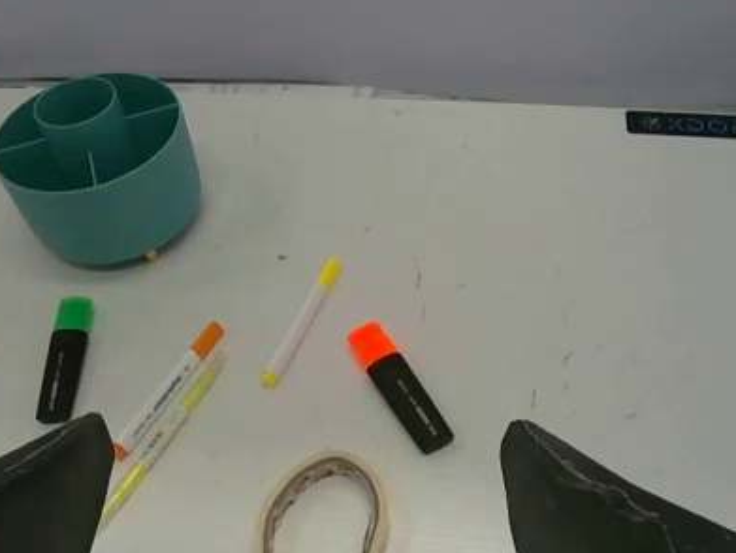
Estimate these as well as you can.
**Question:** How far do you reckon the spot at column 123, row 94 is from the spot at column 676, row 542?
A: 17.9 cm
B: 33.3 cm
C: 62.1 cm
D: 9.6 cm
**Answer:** C

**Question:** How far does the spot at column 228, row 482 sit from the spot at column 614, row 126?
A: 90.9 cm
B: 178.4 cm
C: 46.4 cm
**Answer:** C

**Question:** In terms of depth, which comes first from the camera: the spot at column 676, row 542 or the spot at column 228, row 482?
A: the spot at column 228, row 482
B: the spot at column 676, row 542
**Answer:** B

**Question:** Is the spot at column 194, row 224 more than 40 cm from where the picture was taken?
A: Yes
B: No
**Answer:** A

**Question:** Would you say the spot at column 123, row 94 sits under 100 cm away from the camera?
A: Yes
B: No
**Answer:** A

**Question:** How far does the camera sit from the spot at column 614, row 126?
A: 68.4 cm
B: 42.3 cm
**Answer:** A

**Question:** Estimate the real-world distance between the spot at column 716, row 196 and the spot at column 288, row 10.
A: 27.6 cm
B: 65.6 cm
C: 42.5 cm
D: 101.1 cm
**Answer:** C

